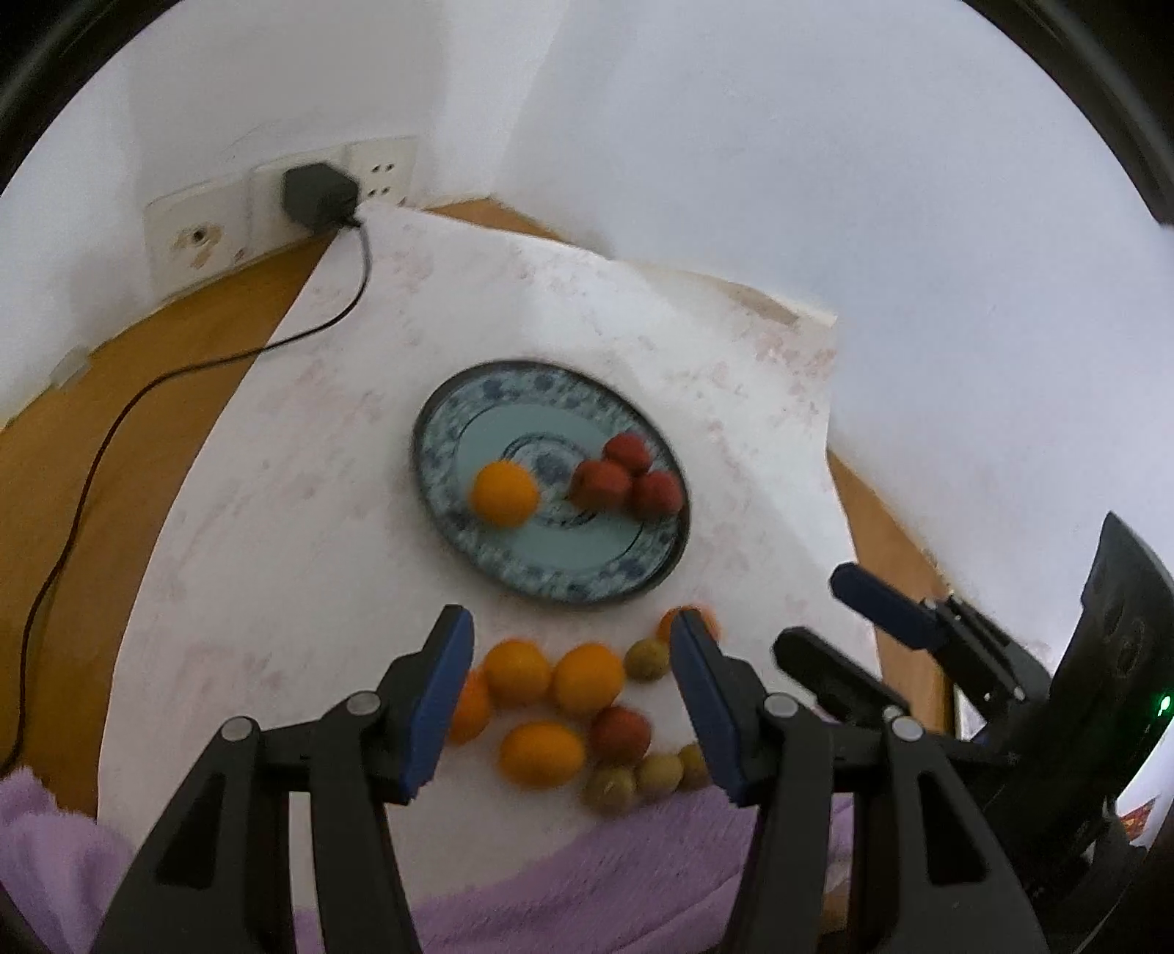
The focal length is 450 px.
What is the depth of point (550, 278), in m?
0.385
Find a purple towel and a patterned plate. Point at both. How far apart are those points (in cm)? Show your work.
Purple towel: pixel (650, 882), depth ≈ 16.0 cm
Patterned plate: pixel (540, 415), depth ≈ 29.7 cm
Difference across the image ≈ 25.3 cm
Depth difference = 29.7 - 16.0 = 13.7 cm
Distance = sqrt(difference across the image^2 + depth difference^2) = sqrt(25.3^2 + 13.7^2) = 28.8 cm
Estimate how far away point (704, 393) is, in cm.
40.4
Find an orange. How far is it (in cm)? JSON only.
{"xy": [540, 753], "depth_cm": 16.7}
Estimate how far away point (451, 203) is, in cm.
44.4
